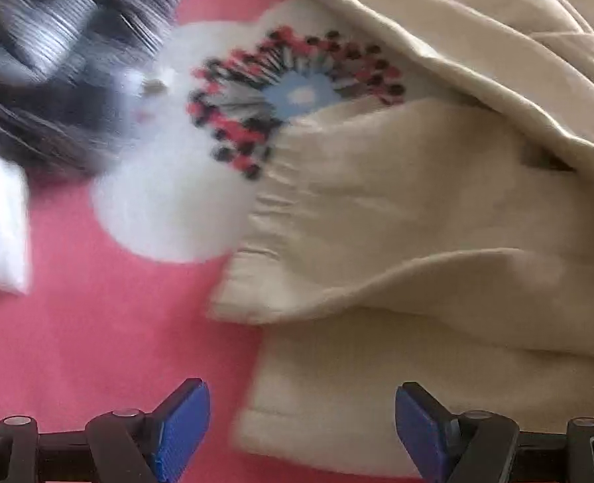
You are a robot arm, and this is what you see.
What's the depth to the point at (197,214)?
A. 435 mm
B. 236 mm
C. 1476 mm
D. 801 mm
B. 236 mm
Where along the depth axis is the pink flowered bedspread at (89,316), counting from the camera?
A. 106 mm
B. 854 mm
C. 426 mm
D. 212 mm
D. 212 mm
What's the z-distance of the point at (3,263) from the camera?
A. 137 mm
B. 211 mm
B. 211 mm
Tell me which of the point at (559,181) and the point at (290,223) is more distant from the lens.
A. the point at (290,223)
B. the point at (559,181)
A. the point at (290,223)
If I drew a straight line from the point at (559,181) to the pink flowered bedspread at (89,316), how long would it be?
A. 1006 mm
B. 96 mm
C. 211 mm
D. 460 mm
C. 211 mm
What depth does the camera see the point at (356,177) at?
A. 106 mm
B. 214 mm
B. 214 mm
